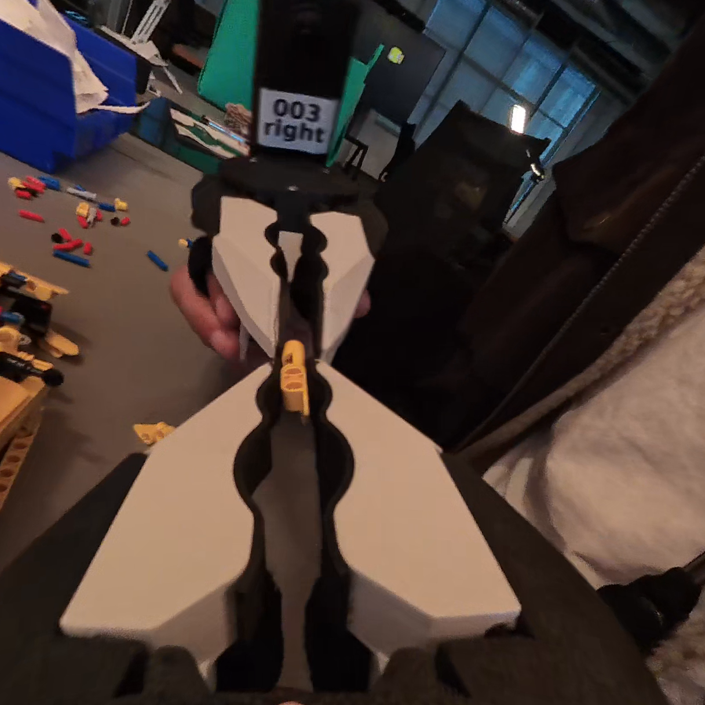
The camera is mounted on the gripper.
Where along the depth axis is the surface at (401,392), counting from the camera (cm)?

Approximately 39.4 cm.

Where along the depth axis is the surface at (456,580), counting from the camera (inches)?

Approximately 2.7 in.

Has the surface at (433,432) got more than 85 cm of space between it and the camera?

Nope.

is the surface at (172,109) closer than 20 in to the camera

Nope.

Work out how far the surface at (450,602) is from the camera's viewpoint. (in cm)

Approximately 6.5 cm.

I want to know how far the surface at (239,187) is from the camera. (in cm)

Approximately 23.1 cm.

